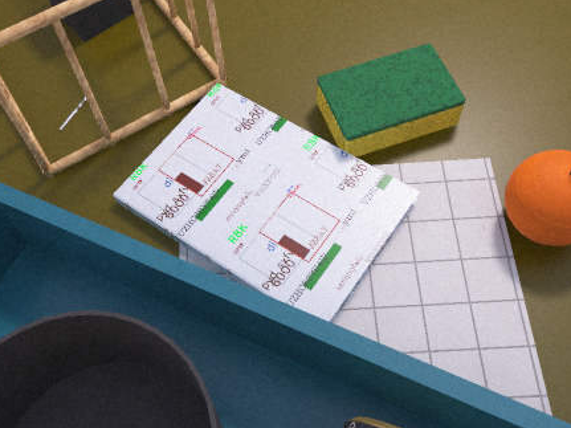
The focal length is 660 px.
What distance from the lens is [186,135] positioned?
57.3 cm

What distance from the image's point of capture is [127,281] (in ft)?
1.651

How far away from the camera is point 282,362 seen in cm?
48.3

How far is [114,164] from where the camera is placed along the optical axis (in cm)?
57.7

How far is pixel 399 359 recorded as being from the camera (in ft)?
1.339

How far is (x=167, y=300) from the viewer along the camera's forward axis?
497 mm

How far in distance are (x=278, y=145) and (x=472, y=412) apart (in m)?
0.270

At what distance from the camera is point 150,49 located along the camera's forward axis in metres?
0.526

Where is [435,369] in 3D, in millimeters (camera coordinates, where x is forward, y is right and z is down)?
(405, 91, 95)

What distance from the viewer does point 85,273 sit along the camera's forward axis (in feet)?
1.716

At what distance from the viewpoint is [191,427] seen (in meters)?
0.458

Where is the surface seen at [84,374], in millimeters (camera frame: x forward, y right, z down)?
(479, -148, 118)

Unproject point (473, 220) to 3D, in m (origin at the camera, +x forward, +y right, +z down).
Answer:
(0.537, 0.152, 0.005)
